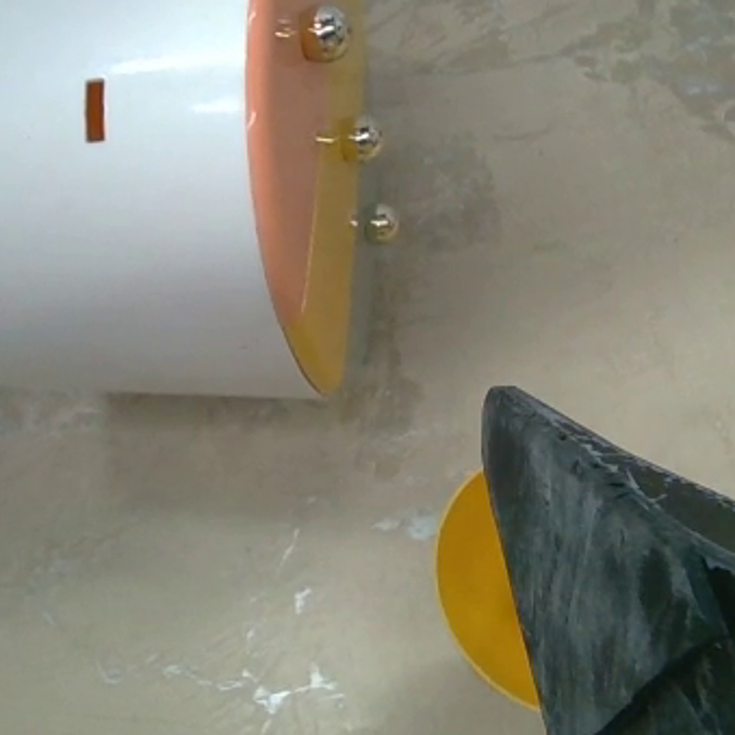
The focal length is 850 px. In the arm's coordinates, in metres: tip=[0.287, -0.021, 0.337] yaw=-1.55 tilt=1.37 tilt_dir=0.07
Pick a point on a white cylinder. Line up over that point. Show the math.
White cylinder: at (102, 178)
Going straight down, the gripper lands at: (404, 636)
Gap right in the picture ≈ -0.073 m
Gap up in the picture ≈ 0.124 m
Picture right, in the arm's axes = (cos(yaw), sin(yaw)) = (cos(-1.55), sin(-1.55)) = (0.021, -1.000)
Picture up, in the arm's axes = (-sin(yaw), cos(yaw)) = (1.000, 0.021)
Move = gap right × picture right + gap up × picture up = -0.073 × (0.021, -1.000) + 0.124 × (1.000, 0.021) = (0.122, 0.076) m
Target = tip + move = (0.287, -0.021) + (0.122, 0.076) = (0.409, 0.055) m
Distance to move = √(0.122² + 0.076²) = 0.144 m
Lined up to begin with (within 0.02 m)? 0.144 ≥ 0.02, so no
